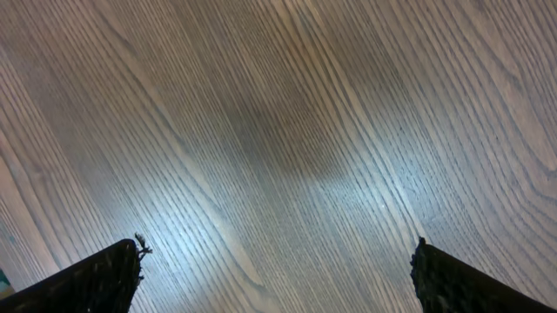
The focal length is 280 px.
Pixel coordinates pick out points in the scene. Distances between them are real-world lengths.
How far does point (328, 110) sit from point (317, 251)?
5.30 inches

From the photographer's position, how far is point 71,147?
28.9cm

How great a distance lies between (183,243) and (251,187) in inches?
3.68

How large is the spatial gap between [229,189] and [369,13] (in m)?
0.203

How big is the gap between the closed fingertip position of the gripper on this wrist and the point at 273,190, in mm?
175

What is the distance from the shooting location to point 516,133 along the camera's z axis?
0.241 m

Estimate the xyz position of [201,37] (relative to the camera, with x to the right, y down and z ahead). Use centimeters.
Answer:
(-7.3, -11.1, 26.1)

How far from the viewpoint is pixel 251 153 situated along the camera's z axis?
26.9cm

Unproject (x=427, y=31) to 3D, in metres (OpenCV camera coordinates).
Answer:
(0.126, -0.107, 0.239)

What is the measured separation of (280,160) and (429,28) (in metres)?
0.172

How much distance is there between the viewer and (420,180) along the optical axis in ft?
0.835

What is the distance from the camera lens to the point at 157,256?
29.3cm

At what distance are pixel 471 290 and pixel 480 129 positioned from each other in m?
0.226

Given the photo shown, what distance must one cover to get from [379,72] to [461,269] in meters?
0.207

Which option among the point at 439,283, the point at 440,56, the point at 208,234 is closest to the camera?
the point at 439,283

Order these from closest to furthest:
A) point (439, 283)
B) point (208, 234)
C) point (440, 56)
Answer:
point (439, 283), point (440, 56), point (208, 234)

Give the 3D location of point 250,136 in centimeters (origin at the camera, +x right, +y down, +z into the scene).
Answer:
(-2.8, -1.9, 26.7)

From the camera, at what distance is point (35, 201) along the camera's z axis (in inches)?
11.88

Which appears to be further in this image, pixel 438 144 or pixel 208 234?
pixel 208 234

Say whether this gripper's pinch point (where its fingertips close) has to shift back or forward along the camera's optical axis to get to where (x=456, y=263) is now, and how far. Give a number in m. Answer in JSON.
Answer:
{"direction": "back", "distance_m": 0.019}

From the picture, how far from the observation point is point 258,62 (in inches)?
10.14

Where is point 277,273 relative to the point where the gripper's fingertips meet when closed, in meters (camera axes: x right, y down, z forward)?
(-0.002, 0.082, 0.185)

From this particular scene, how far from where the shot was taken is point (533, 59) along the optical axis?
23.3 cm

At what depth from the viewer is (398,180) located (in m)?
0.257

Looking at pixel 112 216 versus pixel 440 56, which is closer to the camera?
pixel 440 56

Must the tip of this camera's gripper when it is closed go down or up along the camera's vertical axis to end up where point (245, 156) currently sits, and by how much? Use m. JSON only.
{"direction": "up", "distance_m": 0.034}

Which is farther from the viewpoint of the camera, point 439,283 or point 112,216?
point 112,216
